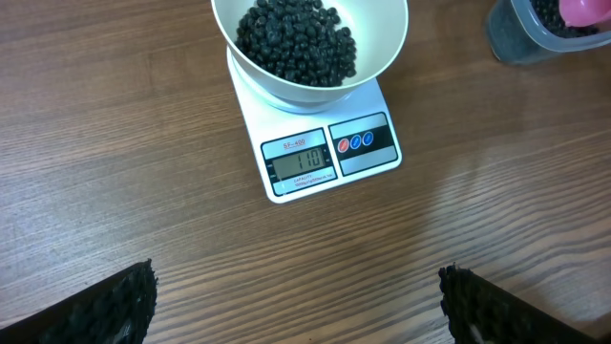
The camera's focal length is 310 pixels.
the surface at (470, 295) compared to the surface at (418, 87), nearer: surface at (470, 295)
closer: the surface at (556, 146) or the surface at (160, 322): surface at (160, 322)
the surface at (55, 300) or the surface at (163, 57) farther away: surface at (163, 57)
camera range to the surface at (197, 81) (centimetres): 33
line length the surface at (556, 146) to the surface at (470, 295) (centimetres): 43
